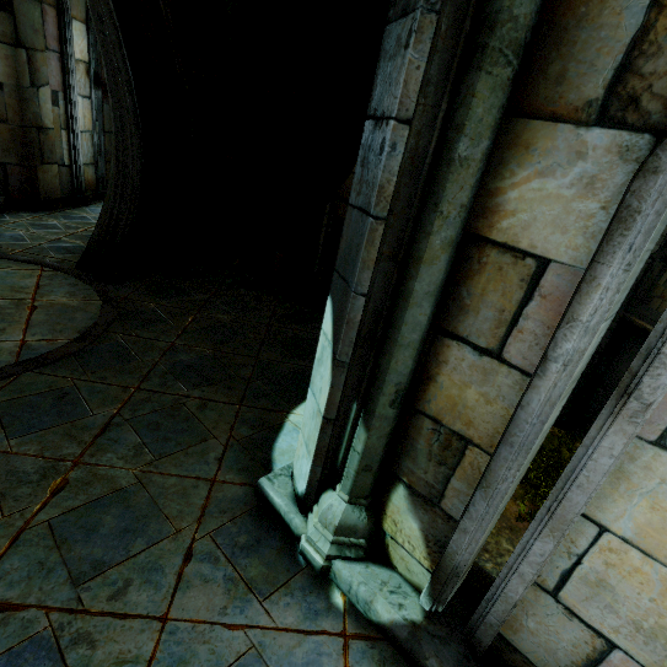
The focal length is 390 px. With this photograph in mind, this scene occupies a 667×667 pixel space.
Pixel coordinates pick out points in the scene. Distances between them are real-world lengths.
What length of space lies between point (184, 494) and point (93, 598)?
758mm

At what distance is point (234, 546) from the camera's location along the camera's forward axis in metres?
2.40

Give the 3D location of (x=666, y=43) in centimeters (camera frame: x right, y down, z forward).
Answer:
(98, -85, 117)

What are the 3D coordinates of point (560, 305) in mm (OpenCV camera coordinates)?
(860, -104, 1470)

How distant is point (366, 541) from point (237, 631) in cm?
82

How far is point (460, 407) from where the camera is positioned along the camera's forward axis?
6.00 ft

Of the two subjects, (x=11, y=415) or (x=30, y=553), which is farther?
(x=11, y=415)

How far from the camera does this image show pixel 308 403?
2.49m

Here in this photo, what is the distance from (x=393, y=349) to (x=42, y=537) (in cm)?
226

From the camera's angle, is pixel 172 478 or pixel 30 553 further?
pixel 172 478

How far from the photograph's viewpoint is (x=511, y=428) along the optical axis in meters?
1.62

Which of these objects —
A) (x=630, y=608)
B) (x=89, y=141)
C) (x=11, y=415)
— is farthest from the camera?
(x=89, y=141)

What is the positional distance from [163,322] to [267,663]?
386 cm

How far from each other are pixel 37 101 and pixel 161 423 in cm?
743

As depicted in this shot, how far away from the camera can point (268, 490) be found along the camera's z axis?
2.67 m

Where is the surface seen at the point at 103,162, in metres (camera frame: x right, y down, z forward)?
(-5.41, -4.00, 9.62)

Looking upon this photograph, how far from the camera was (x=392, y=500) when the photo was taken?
2224 mm

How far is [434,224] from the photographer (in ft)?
5.33

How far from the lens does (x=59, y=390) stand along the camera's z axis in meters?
3.38

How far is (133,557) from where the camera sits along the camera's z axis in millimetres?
2221

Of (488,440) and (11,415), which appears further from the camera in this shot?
(11,415)

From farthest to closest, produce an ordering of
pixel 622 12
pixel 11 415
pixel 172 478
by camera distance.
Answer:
pixel 11 415
pixel 172 478
pixel 622 12

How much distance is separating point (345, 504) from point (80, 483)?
1769 mm
